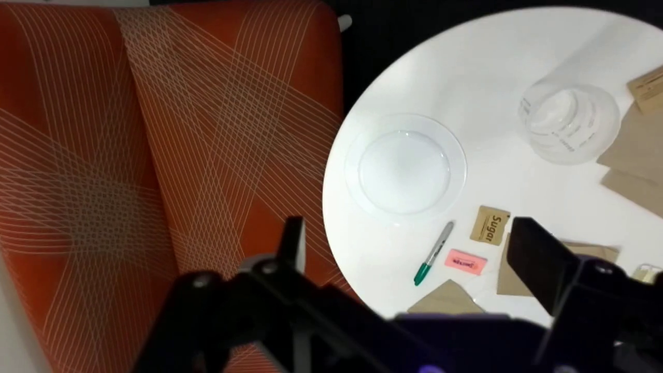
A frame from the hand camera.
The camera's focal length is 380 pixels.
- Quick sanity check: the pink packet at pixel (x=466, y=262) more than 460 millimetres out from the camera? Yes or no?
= yes
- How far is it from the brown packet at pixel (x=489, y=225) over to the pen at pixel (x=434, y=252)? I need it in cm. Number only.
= 9.9
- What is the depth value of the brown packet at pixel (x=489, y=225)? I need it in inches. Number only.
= 23.9
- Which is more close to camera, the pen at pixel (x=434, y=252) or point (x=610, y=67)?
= point (x=610, y=67)
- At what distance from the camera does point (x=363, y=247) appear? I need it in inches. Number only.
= 26.2
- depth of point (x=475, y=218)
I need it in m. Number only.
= 0.608
